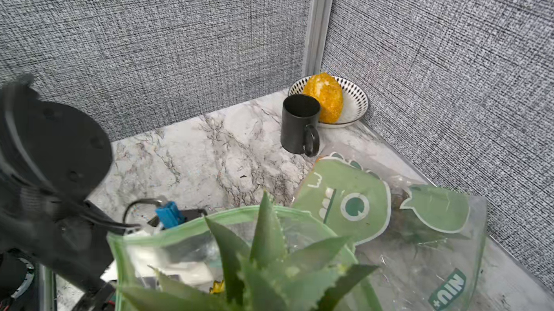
Grasp planning: width of the black mug at column 300, row 109?
Answer:
about 7.7 cm
What's the distance from my viewpoint to the black mug at column 300, row 109?
Answer:
about 60.4 cm
